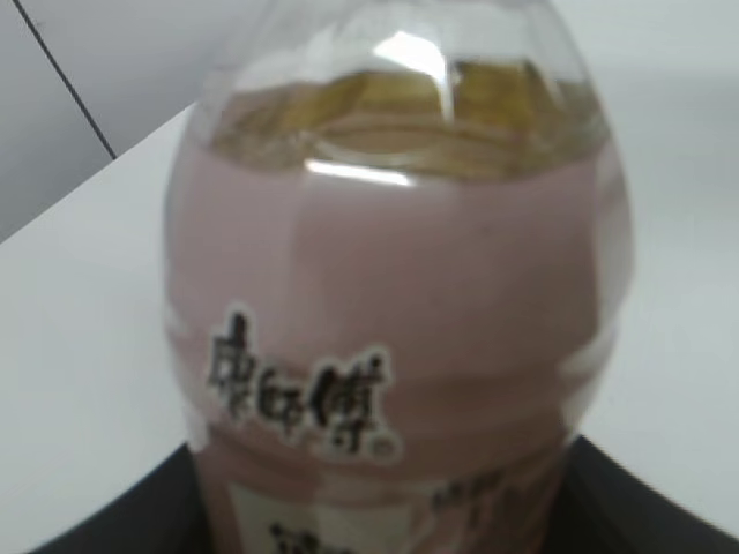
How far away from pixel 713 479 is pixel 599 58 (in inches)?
12.23

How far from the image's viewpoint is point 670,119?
0.337 meters

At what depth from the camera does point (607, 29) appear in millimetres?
434

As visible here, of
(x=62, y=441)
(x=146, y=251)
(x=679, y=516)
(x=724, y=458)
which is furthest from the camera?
(x=146, y=251)

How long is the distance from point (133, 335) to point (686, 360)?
10.15 inches

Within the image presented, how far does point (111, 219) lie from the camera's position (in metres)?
0.389

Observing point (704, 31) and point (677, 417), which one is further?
point (704, 31)

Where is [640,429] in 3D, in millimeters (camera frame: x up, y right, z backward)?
(-61, 96, -204)

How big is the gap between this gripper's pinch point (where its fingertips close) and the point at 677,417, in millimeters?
138

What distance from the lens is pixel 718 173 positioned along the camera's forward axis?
0.965ft

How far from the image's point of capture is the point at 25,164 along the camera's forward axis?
0.461 m

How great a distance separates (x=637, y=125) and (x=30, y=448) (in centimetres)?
36.1

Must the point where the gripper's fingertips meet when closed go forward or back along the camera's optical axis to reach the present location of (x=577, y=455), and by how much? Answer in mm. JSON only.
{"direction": "back", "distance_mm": 29}

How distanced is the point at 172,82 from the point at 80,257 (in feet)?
0.813

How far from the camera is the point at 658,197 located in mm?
291

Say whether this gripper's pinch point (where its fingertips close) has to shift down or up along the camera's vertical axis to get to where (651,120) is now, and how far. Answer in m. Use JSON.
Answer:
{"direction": "up", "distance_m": 0.117}

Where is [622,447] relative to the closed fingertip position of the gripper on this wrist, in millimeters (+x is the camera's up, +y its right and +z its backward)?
(-31, 86, -81)

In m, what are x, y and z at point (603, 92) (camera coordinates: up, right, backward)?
(0.108, 0.152, -0.373)

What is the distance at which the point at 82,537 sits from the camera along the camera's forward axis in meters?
0.069

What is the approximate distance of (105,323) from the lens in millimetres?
310

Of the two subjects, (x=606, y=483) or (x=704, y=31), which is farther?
(x=704, y=31)

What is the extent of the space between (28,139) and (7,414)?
267 millimetres

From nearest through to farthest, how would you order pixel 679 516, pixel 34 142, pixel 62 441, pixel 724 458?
pixel 679 516 < pixel 724 458 < pixel 62 441 < pixel 34 142

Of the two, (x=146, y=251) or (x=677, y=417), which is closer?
(x=677, y=417)

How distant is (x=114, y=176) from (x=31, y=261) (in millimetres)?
94

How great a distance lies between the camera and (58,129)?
1.554 feet

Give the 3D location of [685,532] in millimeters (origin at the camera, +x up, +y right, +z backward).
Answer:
(-33, 38, -69)
